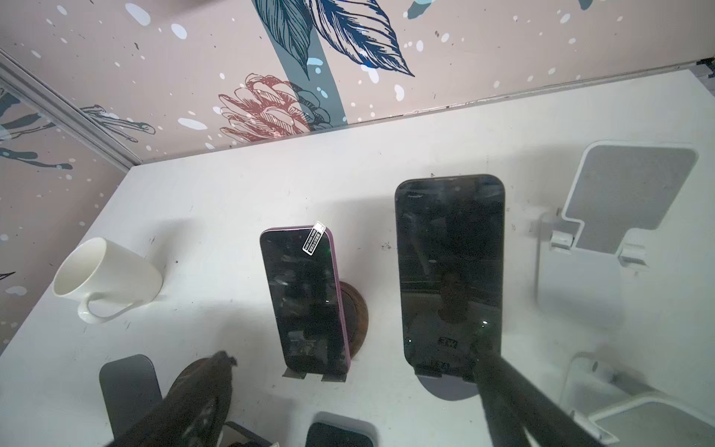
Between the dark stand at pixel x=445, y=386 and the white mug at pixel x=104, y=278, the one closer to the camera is the dark stand.
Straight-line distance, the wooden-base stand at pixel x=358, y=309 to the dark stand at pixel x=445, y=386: 0.114 metres.
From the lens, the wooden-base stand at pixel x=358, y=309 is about 0.300 metres away.
